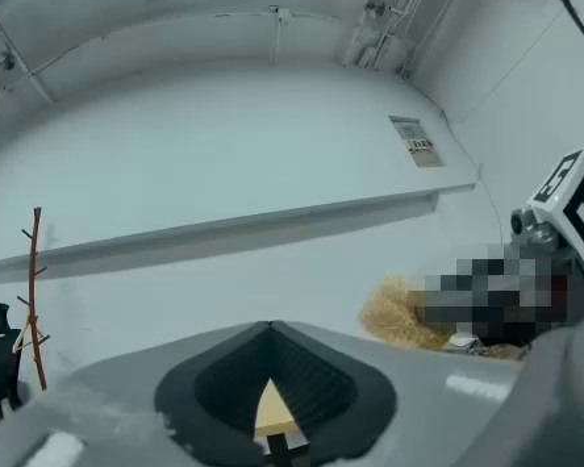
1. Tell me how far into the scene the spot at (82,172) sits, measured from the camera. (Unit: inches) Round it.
The camera is 32in from the spot at (82,172).
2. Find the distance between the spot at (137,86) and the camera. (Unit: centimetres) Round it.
109cm, roughly.
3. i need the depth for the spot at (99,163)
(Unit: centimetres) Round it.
The depth is 86cm.
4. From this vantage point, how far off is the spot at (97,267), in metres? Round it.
The depth is 0.85m.
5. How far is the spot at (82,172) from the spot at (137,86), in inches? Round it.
The distance is about 35in.
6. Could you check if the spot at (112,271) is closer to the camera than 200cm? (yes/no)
yes
